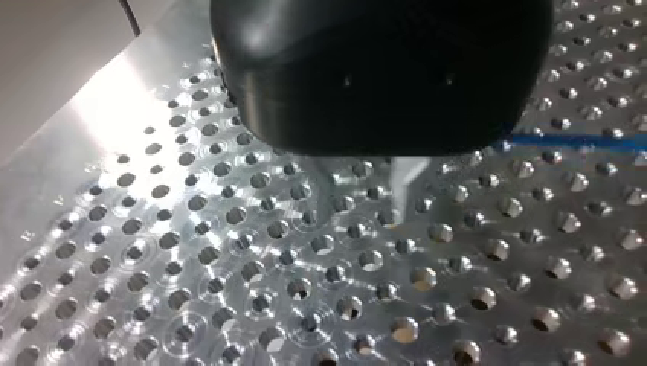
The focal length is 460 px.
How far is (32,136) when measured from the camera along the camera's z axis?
243 mm

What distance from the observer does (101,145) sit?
0.232 m

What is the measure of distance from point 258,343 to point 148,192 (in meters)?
0.091

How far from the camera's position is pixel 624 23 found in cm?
23.1

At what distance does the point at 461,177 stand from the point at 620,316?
73 millimetres

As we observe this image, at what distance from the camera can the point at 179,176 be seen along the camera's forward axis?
0.212 meters

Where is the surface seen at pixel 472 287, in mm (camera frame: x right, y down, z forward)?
(50, 31, 162)

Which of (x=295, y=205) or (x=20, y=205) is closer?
(x=295, y=205)

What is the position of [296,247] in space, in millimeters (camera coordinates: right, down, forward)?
(-13, 20, 181)

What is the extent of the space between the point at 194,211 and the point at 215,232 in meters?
0.016

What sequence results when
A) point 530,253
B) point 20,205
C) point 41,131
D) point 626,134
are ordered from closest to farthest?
point 530,253, point 626,134, point 20,205, point 41,131

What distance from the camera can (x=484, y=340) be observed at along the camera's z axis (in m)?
0.150

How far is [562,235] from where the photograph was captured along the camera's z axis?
0.552 ft

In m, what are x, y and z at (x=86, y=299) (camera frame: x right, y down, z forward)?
(-0.094, 0.040, 0.180)

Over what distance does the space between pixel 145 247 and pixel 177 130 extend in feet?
0.220

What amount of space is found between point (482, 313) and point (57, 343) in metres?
0.153

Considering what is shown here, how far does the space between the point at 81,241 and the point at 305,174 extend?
99 mm

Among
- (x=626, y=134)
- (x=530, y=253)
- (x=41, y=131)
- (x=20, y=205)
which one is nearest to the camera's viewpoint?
(x=530, y=253)

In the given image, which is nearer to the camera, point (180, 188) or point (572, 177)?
point (572, 177)

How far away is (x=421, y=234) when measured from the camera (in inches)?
6.96

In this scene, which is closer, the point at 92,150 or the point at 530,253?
the point at 530,253

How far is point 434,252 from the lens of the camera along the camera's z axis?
0.563ft

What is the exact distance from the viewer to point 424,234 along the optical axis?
177mm
